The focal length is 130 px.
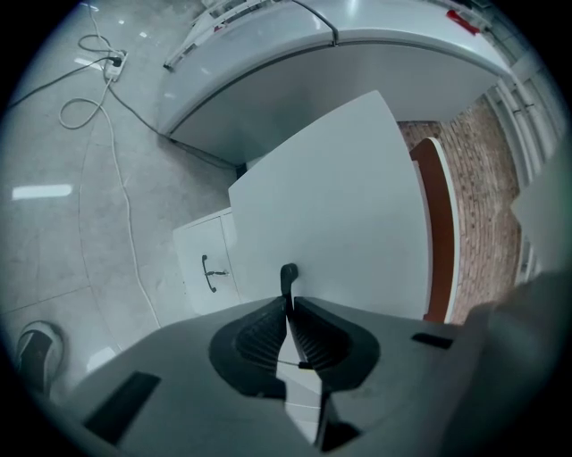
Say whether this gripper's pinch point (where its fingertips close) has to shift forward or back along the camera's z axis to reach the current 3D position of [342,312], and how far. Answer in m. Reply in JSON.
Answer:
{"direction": "back", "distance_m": 0.045}

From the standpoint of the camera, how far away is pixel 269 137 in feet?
2.013

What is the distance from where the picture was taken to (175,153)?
0.431 m

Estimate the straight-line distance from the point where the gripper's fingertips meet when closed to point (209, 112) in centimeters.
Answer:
59.9

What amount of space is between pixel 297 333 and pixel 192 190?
2.133ft

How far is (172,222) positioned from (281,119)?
611mm

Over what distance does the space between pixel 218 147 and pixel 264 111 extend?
1.017 ft

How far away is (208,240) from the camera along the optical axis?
34.5cm

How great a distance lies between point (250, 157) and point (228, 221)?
0.621 meters

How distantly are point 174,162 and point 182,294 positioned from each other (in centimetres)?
52.8

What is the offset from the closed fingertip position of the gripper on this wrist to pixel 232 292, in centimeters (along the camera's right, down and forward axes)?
(-16.1, 12.6, 22.9)

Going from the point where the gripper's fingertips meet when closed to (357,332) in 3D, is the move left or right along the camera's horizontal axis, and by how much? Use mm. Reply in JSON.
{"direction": "right", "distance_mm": 24}

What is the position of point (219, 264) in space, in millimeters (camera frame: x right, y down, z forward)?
(-189, 101, 342)

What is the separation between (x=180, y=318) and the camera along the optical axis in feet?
1.166

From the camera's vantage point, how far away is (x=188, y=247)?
14.96 inches

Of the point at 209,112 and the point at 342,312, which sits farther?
the point at 209,112

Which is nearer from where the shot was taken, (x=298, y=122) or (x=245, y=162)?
(x=298, y=122)

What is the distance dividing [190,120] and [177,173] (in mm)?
220

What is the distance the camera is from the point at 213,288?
357mm

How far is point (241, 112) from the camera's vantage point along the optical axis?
402 mm

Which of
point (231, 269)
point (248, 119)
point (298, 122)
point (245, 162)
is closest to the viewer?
point (231, 269)

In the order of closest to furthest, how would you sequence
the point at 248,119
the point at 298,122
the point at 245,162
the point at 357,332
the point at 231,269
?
1. the point at 357,332
2. the point at 231,269
3. the point at 248,119
4. the point at 298,122
5. the point at 245,162

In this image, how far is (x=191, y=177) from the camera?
0.511 m

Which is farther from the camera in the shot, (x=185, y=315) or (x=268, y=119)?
(x=268, y=119)

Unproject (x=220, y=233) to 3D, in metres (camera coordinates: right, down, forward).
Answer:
(-0.176, 0.013, 0.328)

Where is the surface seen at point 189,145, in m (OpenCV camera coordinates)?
(-0.452, -0.382, 0.477)

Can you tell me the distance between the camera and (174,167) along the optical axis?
43.1 cm
